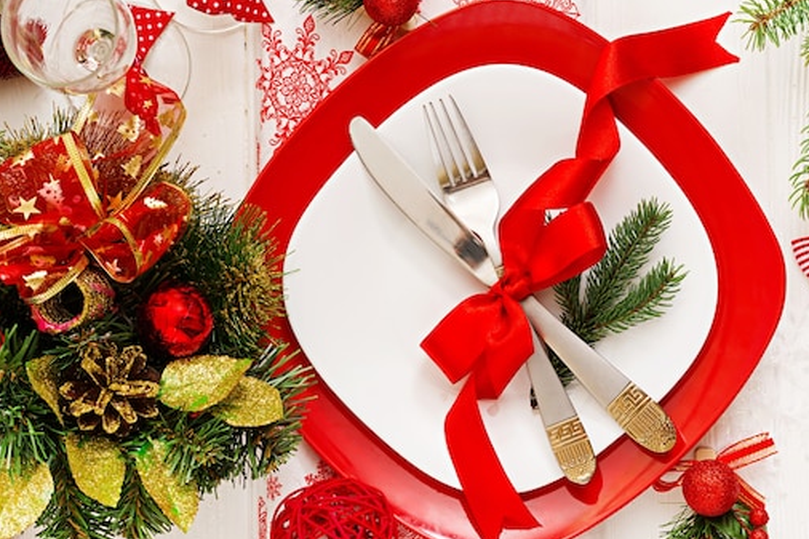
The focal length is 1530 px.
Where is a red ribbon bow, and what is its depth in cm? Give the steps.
Location: (542, 264)
Opposite edges: (466, 509), (648, 34)
Apparent size = √((648 − 466)² + (509 − 34)²) = 509 px
Real size ≈ 24.7 cm
Distance from the camera = focal length × real size / apparent size = 1530 × 24.7 / 509 = 74.2 cm
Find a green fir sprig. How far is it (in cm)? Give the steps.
Location: (622, 280)
Opposite edges: (555, 368), (670, 208)
Apparent size = √((670 − 555)² + (368 − 208)²) = 197 px
Real size ≈ 9.6 cm
Distance from the camera = focal length × real size / apparent size = 1530 × 9.6 / 197 = 74.6 cm
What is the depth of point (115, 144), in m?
0.660
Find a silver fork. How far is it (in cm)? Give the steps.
Location: (483, 221)
Opposite edges: (435, 103), (582, 483)
Apparent size = √((582 − 435)² + (483 − 103)²) = 407 px
Real size ≈ 20.0 cm
Distance from the camera = focal length × real size / apparent size = 1530 × 20.0 / 407 = 75.2 cm
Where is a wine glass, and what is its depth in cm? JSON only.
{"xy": [67, 31], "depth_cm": 70.8}
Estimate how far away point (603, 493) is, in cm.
75.9
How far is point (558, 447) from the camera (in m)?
0.754
